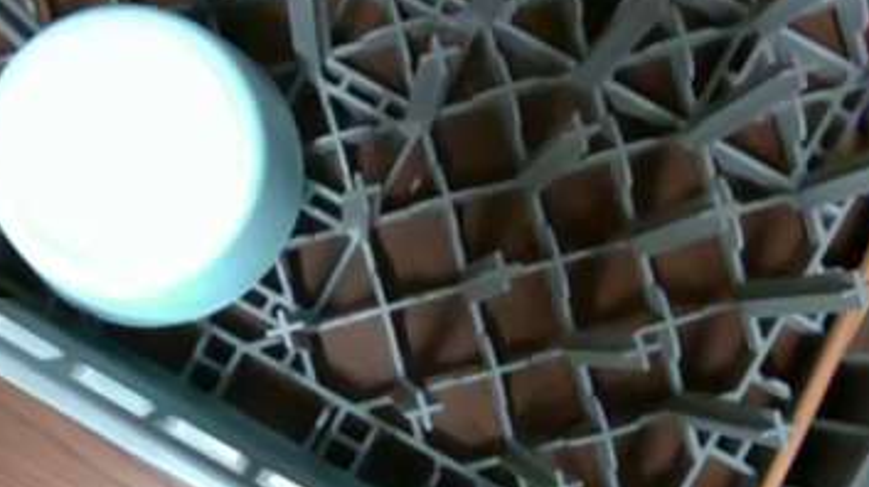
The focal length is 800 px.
Set the gripper width for the light blue bowl: how wide is it? roughly 0.112 m
The light blue bowl and the thin wooden stick: which one is nearer to the camera? the light blue bowl
Could you work out the distance between the light blue bowl at (146, 161) and the thin wooden stick at (811, 397)? roughly 0.283 m
